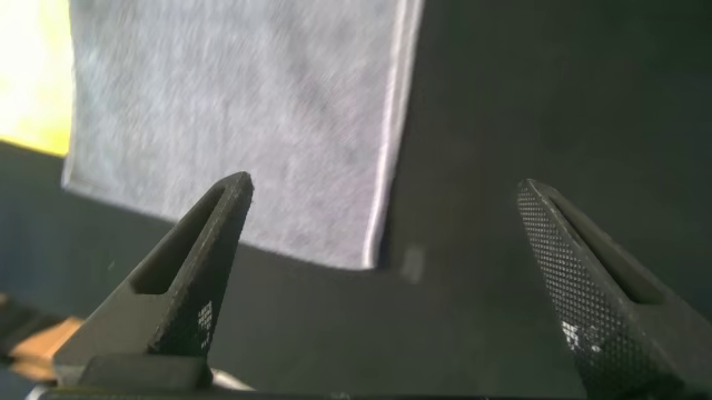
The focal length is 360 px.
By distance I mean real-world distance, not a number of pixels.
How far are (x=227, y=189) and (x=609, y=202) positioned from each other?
245 mm

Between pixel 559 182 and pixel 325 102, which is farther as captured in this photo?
pixel 325 102

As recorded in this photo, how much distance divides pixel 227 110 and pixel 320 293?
0.18m

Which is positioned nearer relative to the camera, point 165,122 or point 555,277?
point 555,277

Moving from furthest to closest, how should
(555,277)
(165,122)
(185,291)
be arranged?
(165,122), (555,277), (185,291)

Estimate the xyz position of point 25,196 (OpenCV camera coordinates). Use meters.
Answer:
(-0.393, -0.009, 0.427)

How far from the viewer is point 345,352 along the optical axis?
316 mm

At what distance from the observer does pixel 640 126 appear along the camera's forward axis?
0.23m

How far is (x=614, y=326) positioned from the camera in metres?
0.08

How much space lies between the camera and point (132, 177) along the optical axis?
0.35 m

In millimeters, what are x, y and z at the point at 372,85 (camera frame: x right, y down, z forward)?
(14, -89, 269)

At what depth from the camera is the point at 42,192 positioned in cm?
41.7

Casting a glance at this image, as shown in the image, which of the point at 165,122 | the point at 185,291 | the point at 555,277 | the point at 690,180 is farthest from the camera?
the point at 165,122

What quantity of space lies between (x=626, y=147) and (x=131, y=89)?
0.41 m

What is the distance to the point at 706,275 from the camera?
227 mm

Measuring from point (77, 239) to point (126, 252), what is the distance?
0.07 meters

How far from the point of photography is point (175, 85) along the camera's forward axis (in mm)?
322

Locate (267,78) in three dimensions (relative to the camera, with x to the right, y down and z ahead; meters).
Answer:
(-0.070, -0.102, 0.294)

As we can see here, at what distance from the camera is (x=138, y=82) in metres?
0.33

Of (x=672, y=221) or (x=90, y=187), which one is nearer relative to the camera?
(x=672, y=221)

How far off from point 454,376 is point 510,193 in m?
0.15

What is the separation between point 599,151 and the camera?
0.24 meters

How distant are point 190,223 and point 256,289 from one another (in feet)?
0.84
